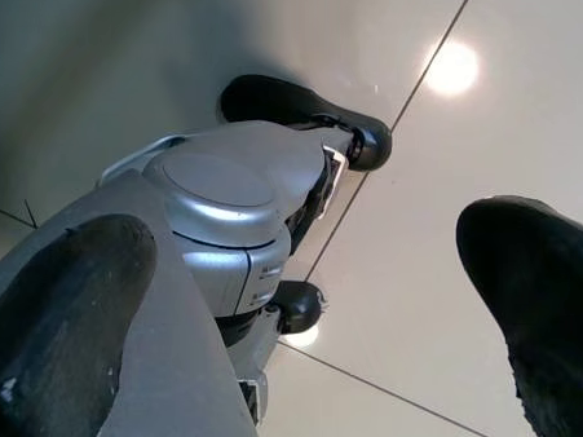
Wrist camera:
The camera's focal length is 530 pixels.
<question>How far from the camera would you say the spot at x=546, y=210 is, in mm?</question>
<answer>Approximately 85 millimeters.</answer>
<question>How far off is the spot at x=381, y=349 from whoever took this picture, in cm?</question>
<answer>That's 70 centimeters.</answer>
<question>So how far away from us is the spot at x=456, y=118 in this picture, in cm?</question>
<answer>It's about 57 centimeters away.</answer>
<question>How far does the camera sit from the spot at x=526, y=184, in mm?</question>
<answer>Depth: 586 millimeters.</answer>
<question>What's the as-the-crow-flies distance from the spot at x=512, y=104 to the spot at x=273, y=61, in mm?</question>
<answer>The distance is about 257 millimeters.</answer>
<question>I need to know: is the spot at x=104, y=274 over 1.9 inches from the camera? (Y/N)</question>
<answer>Y</answer>
